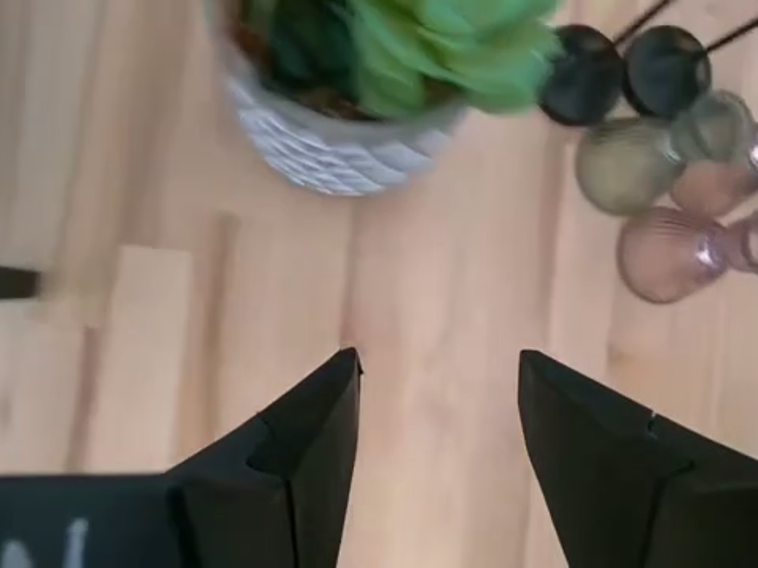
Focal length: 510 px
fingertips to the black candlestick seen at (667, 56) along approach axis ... 29.3 centimetres
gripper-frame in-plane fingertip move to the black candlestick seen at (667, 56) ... Right by 17.8 centimetres and up by 8.8 centimetres
